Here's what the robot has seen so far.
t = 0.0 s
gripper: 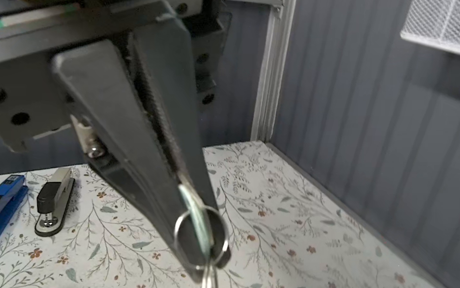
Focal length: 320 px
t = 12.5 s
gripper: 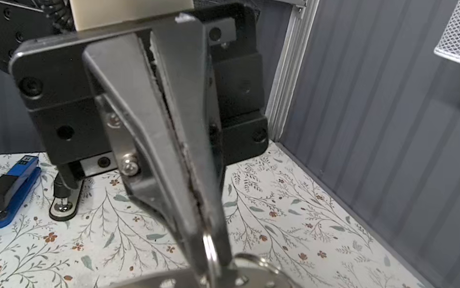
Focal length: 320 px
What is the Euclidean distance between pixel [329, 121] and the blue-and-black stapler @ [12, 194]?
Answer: 26.8 inches
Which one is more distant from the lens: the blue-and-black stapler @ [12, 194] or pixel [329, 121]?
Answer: Pixel [329, 121]
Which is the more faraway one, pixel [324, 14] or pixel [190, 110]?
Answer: Pixel [324, 14]
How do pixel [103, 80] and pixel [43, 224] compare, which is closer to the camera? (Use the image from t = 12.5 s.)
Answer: Pixel [103, 80]
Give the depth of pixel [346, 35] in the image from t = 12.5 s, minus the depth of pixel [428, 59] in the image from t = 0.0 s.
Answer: 7.8 inches
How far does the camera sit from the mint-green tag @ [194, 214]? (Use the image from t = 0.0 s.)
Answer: 4.1 inches
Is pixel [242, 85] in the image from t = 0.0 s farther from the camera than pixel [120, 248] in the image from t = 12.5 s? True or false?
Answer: True
